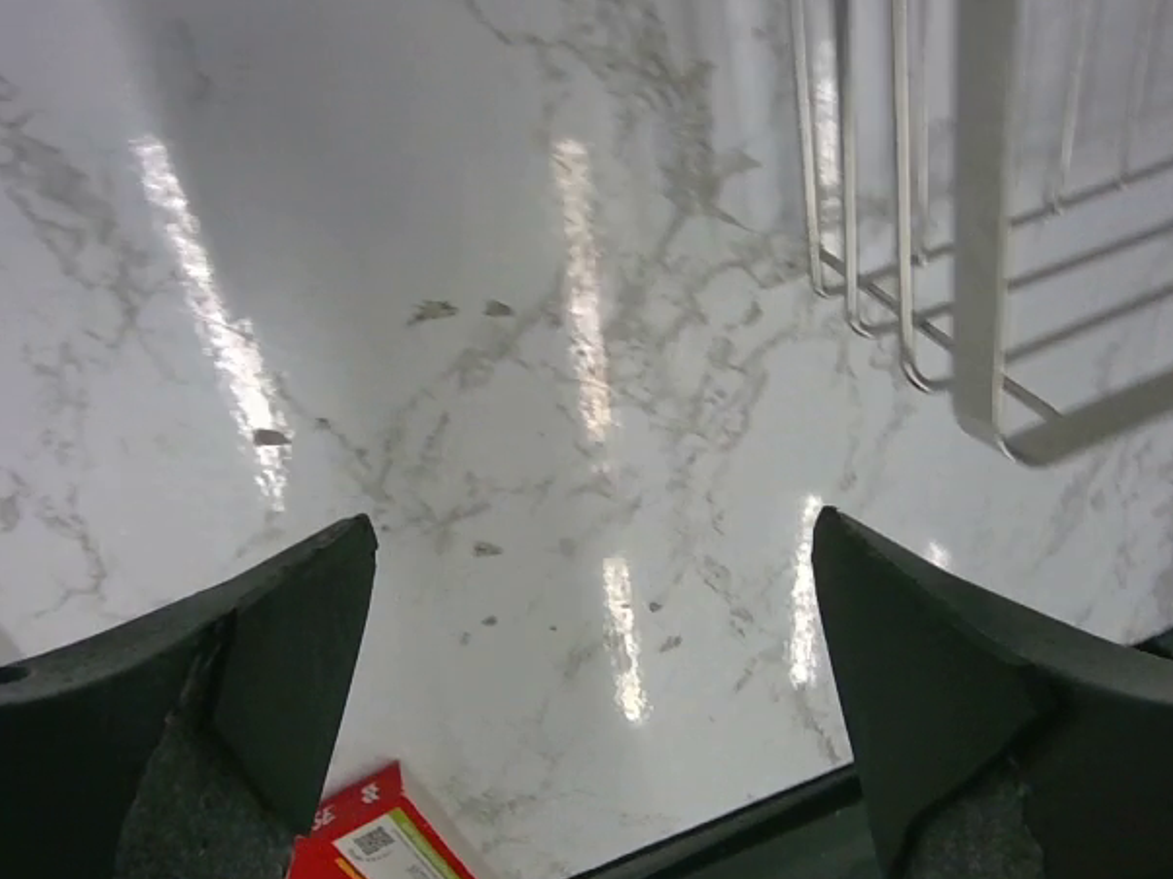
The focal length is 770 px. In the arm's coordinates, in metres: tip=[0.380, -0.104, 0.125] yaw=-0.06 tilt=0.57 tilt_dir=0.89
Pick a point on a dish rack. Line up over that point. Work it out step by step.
Dish rack: pixel (1043, 162)
Going straight down, the gripper lands at: (472, 363)
Offset right in the image ≈ 0.222 m
Offset up in the image ≈ 0.054 m
Image right, in the arm's axes = (cos(yaw), sin(yaw)) = (cos(-0.06), sin(-0.06)) = (0.998, -0.060)
Image up, in the arm's axes = (-sin(yaw), cos(yaw)) = (0.060, 0.998)
Move = offset right * image right + offset up * image up = 0.222 * (0.998, -0.060) + 0.054 * (0.060, 0.998) = (0.225, 0.041) m
Goal = tip + move = (0.380, -0.104) + (0.225, 0.041) = (0.605, -0.063) m
Length of the move = sqrt(0.225^2 + 0.041^2) = 0.229 m
Already lined up (within 0.02 m)? 0.229 >= 0.02, so no
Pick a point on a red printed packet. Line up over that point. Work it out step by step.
Red printed packet: pixel (382, 843)
Going straight down, the gripper lands at: (472, 363)
Offset right in the image ≈ -0.052 m
Offset up in the image ≈ -0.193 m
Image right, in the arm's axes = (cos(yaw), sin(yaw)) = (cos(-0.06), sin(-0.06)) = (0.998, -0.060)
Image up, in the arm's axes = (-sin(yaw), cos(yaw)) = (0.060, 0.998)
Move = offset right * image right + offset up * image up = -0.052 * (0.998, -0.060) + (-0.193) * (0.060, 0.998) = (-0.063, -0.189) m
Goal = tip + move = (0.380, -0.104) + (-0.063, -0.189) = (0.317, -0.293) m
Length of the move = sqrt((-0.063)^2 + (-0.189)^2) = 0.199 m
Already lined up (within 0.02 m)? 0.199 >= 0.02, so no
